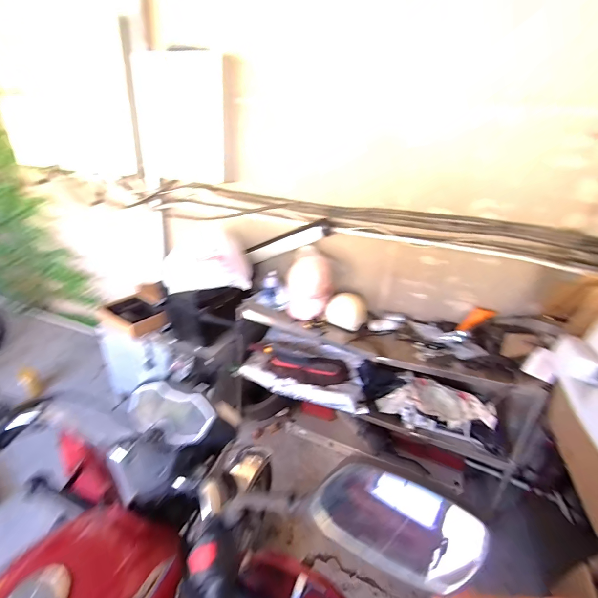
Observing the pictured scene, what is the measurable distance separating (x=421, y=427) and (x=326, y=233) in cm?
110.5

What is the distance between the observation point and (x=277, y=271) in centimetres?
178.5

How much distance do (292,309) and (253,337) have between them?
0.314m

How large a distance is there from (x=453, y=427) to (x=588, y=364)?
658 mm

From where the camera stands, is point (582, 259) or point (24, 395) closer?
point (582, 259)

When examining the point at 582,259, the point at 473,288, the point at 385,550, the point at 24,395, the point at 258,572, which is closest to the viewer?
the point at 385,550

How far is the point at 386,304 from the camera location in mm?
1816

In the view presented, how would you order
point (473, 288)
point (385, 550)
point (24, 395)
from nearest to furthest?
point (385, 550) < point (473, 288) < point (24, 395)

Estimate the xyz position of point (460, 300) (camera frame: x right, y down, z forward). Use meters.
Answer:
(0.868, 0.009, 1.659)

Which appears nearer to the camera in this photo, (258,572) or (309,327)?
(258,572)

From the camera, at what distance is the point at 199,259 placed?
1475 millimetres

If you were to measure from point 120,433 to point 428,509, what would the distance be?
1543 mm

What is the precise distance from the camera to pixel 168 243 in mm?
2186

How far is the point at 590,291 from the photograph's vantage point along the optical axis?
117.0cm

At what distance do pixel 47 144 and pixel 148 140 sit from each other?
0.907m

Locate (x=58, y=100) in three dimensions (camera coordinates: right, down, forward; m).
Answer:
(-1.545, -1.278, 1.991)

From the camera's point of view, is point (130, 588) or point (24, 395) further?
point (24, 395)

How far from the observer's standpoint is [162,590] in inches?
24.36

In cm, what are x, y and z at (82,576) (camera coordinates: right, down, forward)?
(-38.8, 49.7, 55.5)

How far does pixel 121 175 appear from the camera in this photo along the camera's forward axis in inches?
83.28

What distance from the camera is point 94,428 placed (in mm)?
719

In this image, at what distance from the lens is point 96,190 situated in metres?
2.247

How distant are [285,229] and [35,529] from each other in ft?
6.367
